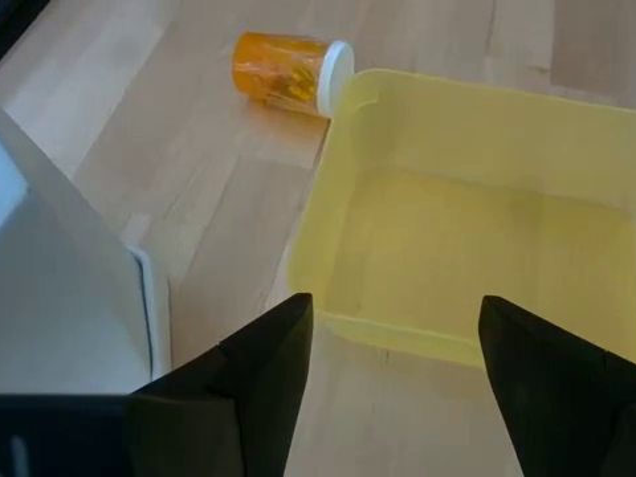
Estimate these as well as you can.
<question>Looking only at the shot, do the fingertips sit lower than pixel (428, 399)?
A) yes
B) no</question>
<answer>B</answer>
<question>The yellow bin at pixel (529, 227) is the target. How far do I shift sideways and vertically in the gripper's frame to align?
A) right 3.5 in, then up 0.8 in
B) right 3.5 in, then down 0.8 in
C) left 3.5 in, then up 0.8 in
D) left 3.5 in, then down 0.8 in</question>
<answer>B</answer>
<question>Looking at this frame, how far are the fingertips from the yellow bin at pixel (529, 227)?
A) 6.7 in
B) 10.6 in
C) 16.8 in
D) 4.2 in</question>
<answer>A</answer>
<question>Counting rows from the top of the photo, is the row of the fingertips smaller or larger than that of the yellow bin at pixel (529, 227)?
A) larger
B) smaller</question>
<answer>A</answer>
